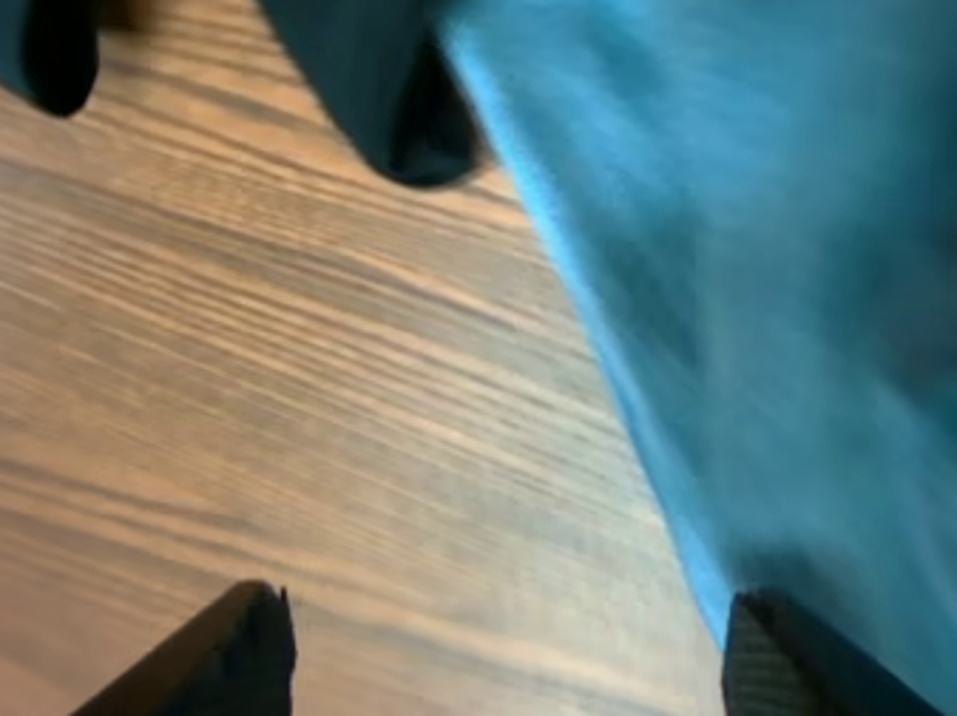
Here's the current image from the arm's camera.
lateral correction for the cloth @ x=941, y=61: right
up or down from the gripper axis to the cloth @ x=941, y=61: up
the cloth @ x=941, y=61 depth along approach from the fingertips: 7.8 cm
